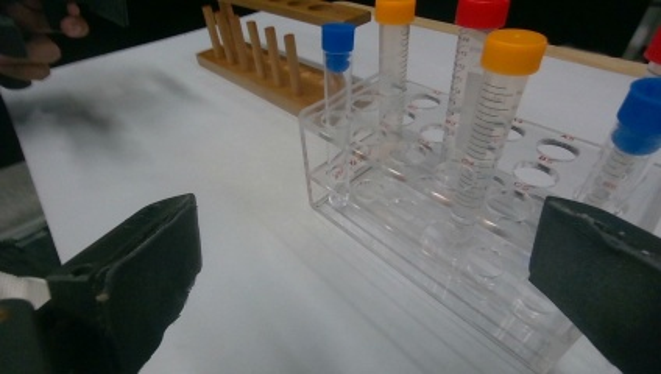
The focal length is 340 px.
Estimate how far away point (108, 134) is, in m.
0.33
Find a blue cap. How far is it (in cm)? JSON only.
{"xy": [636, 134], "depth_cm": 10.1}
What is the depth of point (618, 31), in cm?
169.6
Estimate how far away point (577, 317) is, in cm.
7.3
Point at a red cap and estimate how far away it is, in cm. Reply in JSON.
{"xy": [485, 16], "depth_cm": 14.2}
